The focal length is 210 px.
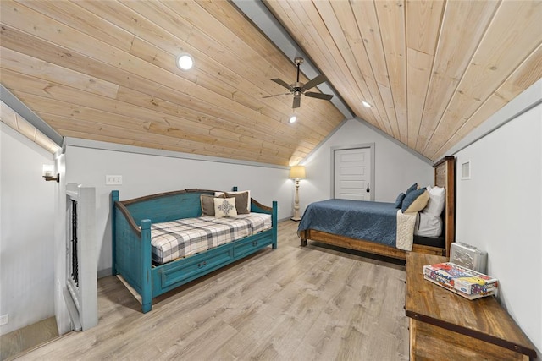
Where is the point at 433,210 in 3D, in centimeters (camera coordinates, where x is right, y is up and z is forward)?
(198, -36, 256)

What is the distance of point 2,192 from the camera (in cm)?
261

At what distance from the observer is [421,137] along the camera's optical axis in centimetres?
314

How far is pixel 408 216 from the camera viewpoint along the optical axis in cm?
272

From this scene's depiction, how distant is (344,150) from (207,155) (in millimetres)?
3601

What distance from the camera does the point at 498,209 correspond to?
1.16 m

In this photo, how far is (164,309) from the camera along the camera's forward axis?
1.89 metres

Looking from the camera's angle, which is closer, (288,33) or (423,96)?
(423,96)

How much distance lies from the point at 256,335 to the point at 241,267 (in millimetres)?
1209

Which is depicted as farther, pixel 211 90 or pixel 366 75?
pixel 211 90

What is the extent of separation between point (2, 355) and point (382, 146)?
6707 millimetres

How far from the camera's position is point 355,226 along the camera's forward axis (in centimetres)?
315

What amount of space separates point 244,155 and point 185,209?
1598 millimetres

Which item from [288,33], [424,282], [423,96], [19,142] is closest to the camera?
[424,282]

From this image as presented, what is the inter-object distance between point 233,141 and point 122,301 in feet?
8.36

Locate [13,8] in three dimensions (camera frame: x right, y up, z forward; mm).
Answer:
(-1540, 1035, 1256)

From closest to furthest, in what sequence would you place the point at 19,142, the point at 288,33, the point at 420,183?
1. the point at 288,33
2. the point at 19,142
3. the point at 420,183

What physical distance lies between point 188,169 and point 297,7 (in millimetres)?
2654

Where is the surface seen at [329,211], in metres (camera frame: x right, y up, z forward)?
(0.95, -0.51, 3.43)

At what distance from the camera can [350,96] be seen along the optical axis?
11.0 feet

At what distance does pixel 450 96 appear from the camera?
4.75 feet

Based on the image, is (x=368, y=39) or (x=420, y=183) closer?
(x=368, y=39)

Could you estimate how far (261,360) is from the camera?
4.51 feet
